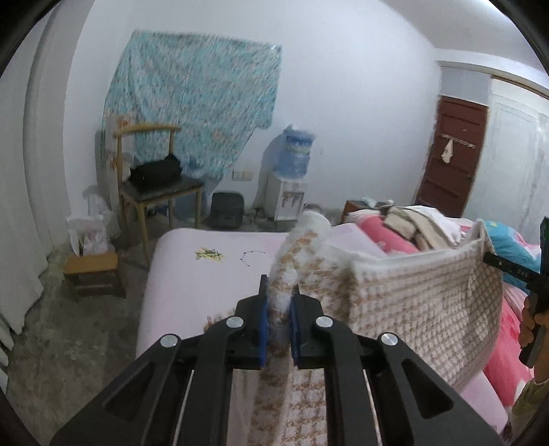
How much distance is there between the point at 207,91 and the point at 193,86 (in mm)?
112

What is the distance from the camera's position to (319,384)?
109mm

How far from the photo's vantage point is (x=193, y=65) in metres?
1.084

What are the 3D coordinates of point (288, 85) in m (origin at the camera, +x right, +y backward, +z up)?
(0.117, -1.403, 1.165)

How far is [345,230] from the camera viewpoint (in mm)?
638

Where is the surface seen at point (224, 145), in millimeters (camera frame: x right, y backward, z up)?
(-381, -1496, 651)

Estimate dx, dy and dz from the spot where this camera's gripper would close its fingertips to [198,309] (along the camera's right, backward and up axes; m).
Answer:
(-0.121, -0.177, -0.092)

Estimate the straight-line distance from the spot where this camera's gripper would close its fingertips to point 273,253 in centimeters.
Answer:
36.4

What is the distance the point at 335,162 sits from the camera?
6.006ft

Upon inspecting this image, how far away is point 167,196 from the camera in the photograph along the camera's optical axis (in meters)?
0.889

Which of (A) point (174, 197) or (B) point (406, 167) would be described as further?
(B) point (406, 167)

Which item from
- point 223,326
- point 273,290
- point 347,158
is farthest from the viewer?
point 347,158

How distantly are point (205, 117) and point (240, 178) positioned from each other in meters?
0.579

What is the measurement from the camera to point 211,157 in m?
1.505

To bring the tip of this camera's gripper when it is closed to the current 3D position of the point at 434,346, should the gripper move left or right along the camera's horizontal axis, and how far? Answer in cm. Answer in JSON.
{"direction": "right", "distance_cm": 16.4}

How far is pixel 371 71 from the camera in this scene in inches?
58.36

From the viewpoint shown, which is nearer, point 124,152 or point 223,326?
point 223,326

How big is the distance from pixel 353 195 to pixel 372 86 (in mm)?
1192

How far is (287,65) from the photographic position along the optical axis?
1.309 metres

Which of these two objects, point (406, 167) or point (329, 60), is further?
point (406, 167)

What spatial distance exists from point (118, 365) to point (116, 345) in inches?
3.63

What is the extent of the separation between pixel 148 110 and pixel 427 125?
3.160 m

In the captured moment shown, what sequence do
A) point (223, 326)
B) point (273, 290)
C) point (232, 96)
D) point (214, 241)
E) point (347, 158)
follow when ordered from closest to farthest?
point (223, 326) → point (273, 290) → point (214, 241) → point (232, 96) → point (347, 158)

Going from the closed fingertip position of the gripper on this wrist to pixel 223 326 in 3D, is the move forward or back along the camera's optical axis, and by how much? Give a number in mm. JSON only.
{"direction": "back", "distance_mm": 57}

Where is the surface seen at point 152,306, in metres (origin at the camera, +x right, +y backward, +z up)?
(-0.200, -0.290, -0.125)

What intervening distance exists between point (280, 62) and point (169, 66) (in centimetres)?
85.1

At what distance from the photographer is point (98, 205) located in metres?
1.053
